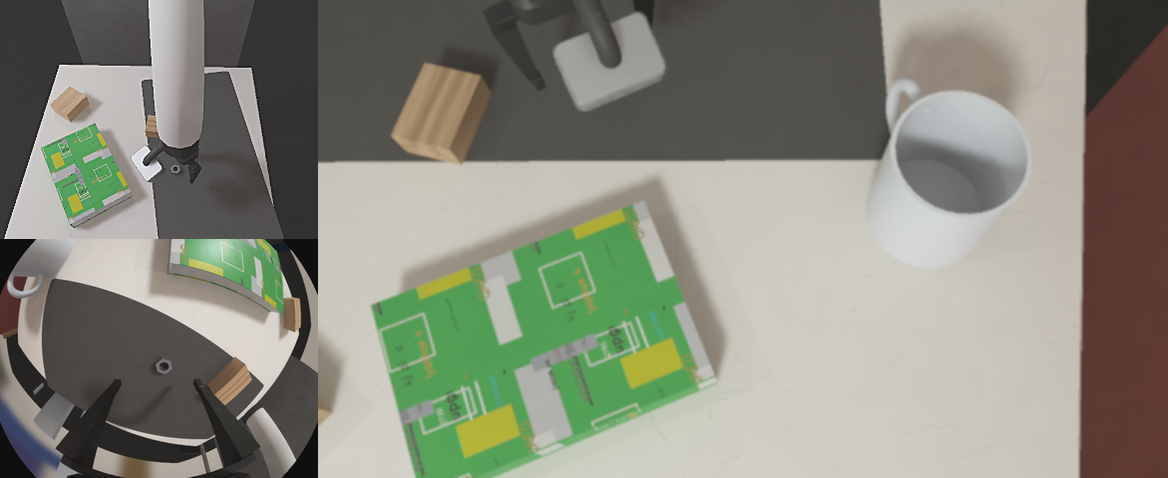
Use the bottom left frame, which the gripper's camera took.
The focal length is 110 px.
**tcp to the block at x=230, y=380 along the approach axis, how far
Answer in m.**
0.010

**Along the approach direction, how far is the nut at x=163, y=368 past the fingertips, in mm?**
31

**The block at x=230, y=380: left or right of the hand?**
right

